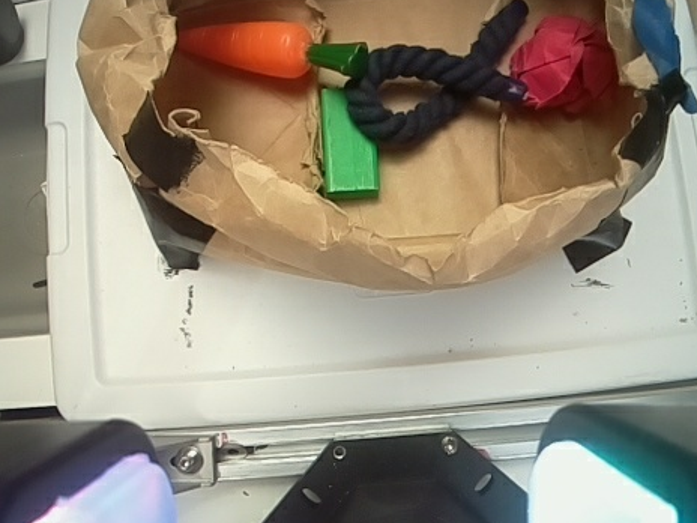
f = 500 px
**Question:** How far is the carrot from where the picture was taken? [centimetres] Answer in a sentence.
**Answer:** The picture puts the carrot at a depth of 27.3 cm.

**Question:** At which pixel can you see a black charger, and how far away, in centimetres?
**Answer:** No black charger in view, so I can't say.

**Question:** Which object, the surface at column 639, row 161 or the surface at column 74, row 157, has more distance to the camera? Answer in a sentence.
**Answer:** Seen from the camera, of the surface at column 639, row 161 and the surface at column 74, row 157 the further one is the surface at column 74, row 157.

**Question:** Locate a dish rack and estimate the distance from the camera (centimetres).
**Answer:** I don't see a dish rack.

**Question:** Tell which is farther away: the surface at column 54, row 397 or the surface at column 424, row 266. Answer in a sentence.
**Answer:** Between the surface at column 54, row 397 and the surface at column 424, row 266, the more distant from the lens is the surface at column 54, row 397.

